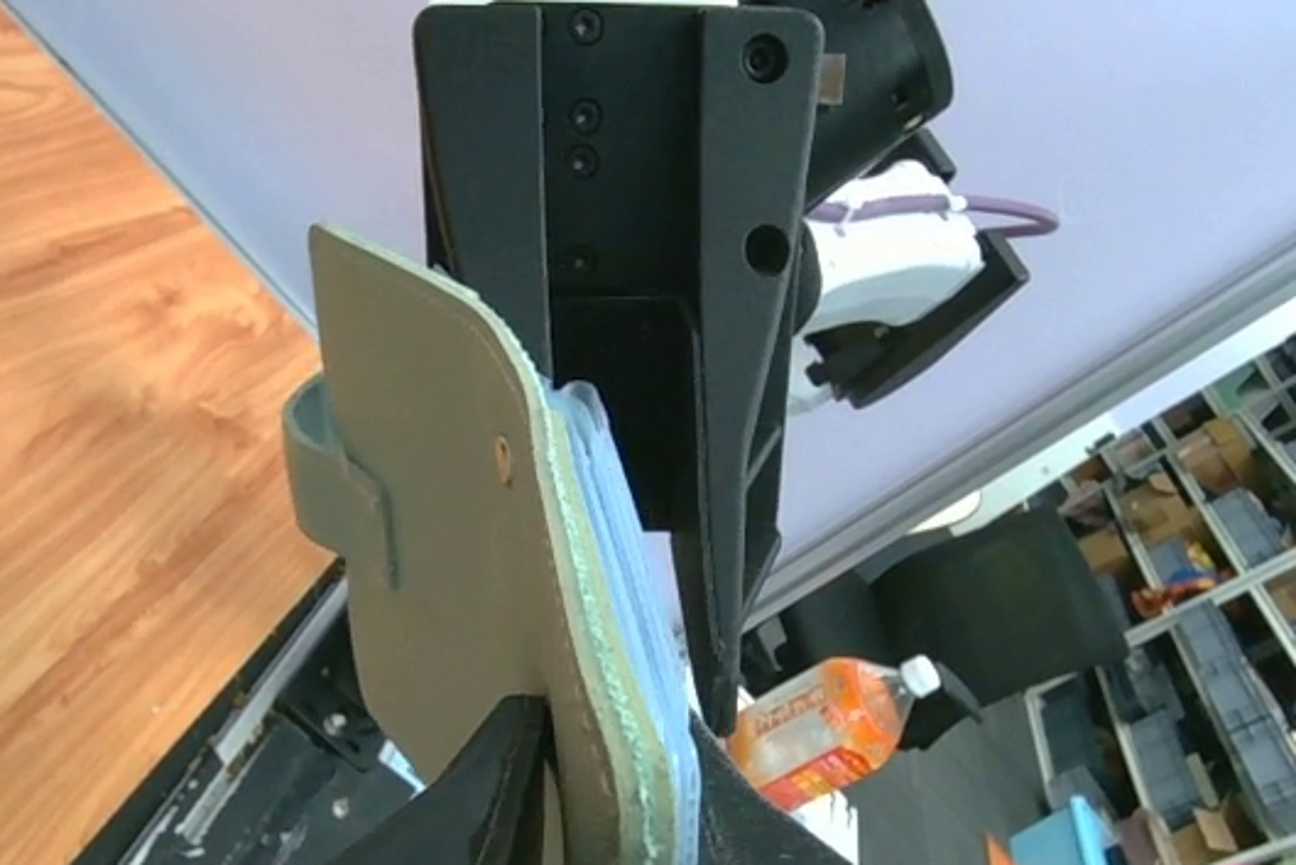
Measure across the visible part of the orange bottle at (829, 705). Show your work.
True size ≈ 10.0 cm
Endpoints: (810, 669), (866, 772)
Size in the image = √((866 - 810)² + (772 - 669)²) = 117 px
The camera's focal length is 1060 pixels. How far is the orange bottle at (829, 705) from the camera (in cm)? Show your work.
Depth = focal length × true size / size in the image = 1060 × 10.0 / 117 = 90.6 cm
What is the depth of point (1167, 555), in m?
5.440
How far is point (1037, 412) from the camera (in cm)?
83.8
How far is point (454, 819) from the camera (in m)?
0.094
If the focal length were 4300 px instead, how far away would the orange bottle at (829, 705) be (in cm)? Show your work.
Depth = focal length × true size / size in the image = 4300 × 10.0 / 117 = 367.5 cm
